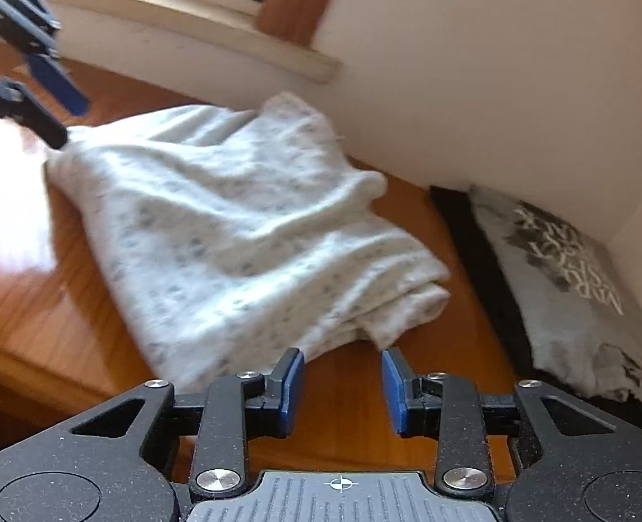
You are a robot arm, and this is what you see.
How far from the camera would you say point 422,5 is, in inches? 16.3 in.
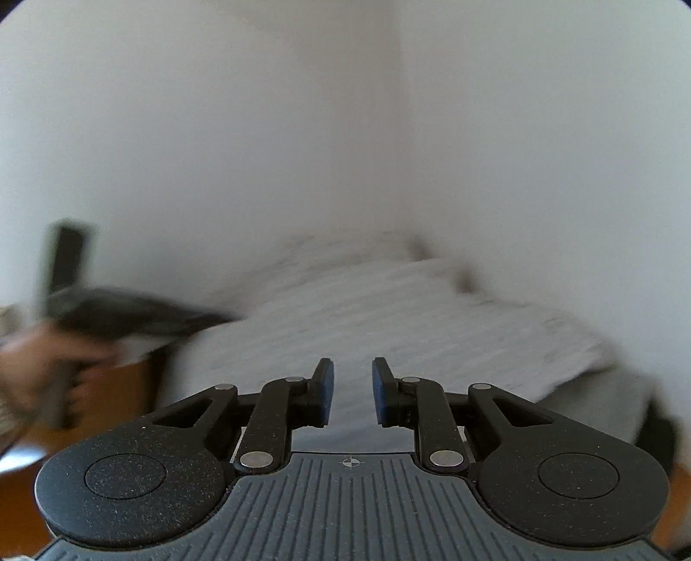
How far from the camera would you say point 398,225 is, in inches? 17.1 in.
